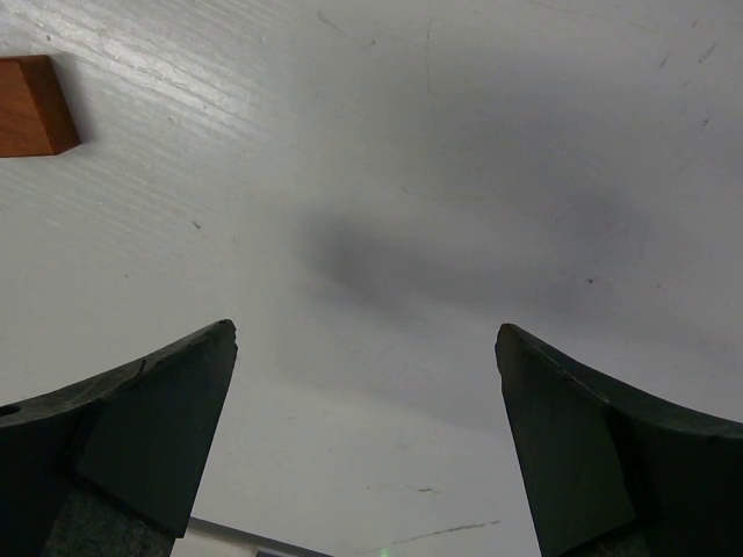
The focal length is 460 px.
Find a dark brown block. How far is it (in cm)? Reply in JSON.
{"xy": [37, 127], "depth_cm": 14.8}
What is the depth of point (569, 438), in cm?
9.0
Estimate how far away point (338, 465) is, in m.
0.255
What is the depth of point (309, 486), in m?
0.265
